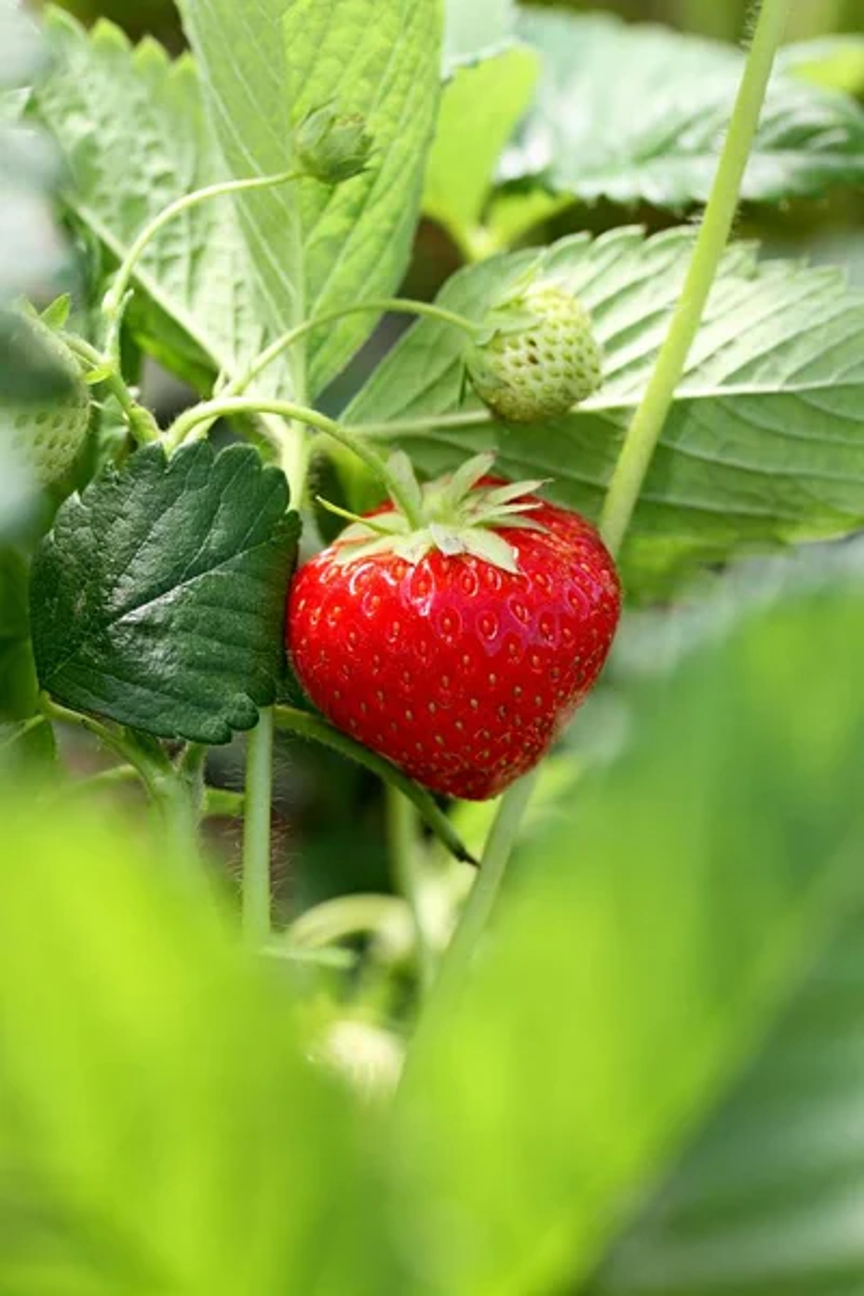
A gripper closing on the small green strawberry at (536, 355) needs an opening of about 14 millimetres.
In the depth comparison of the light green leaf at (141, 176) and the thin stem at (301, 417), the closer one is the thin stem.
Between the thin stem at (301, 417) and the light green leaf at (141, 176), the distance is 75 millimetres.
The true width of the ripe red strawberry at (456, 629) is 35 millimetres.
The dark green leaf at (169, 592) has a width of 31 millimetres.
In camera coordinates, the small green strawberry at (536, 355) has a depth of 303 millimetres.
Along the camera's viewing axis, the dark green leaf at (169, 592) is 280 millimetres out.
